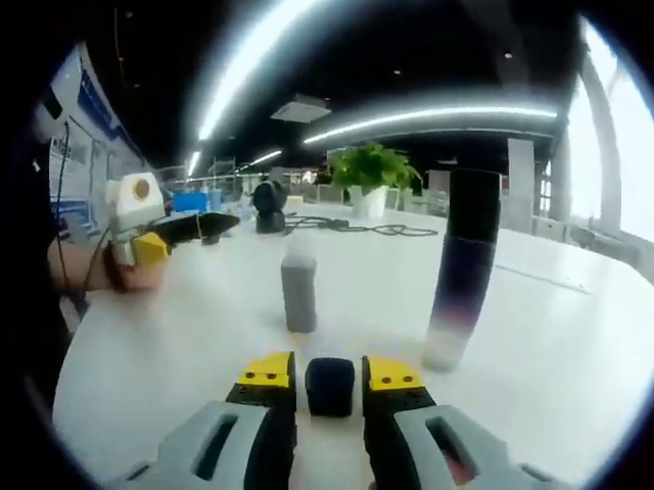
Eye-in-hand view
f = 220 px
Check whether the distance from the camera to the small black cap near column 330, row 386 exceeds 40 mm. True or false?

true

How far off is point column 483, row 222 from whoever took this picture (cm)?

It's about 8.6 cm away.

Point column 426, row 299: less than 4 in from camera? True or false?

false

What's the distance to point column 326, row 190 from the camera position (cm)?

It's about 339.6 cm away.

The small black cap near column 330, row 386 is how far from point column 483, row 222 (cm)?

I'd say 10.5 cm.

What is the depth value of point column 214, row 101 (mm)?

The depth is 2459 mm.

